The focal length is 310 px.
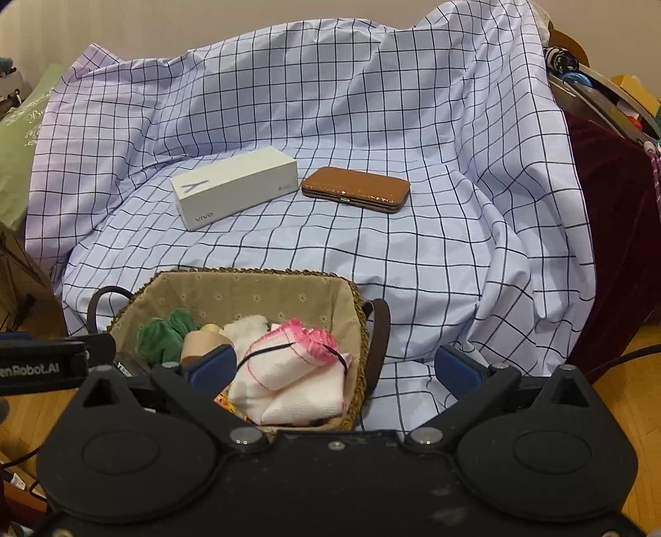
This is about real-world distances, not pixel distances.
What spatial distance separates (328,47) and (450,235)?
44.4cm

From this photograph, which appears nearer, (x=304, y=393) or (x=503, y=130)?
(x=304, y=393)

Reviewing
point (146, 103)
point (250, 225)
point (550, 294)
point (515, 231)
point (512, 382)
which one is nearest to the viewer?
point (512, 382)

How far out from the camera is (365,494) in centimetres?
4.1

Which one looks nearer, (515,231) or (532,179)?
(532,179)

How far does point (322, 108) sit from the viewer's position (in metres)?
0.560

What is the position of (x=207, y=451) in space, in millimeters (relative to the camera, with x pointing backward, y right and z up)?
(-48, -25, -34)

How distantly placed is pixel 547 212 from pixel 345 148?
0.404 m

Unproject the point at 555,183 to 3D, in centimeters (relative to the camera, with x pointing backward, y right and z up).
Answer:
(-26.3, 23.4, 9.7)

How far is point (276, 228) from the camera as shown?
1.227ft

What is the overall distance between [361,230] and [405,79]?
0.351 m

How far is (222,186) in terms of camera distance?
1.275 feet

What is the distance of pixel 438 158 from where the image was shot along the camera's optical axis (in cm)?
52.8

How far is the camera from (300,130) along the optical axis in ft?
1.949

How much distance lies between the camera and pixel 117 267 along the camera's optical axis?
13.92 inches

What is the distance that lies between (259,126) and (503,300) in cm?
57.1

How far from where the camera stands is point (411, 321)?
31.7cm

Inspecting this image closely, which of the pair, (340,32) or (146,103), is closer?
(340,32)

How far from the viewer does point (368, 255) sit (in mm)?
349

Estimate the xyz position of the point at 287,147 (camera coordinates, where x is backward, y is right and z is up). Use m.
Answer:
(-0.596, -0.106, 0.260)

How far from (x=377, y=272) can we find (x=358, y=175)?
0.650 ft

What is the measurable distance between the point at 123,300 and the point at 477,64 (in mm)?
701

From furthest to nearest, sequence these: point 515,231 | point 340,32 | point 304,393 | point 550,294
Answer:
point 340,32 → point 515,231 → point 550,294 → point 304,393
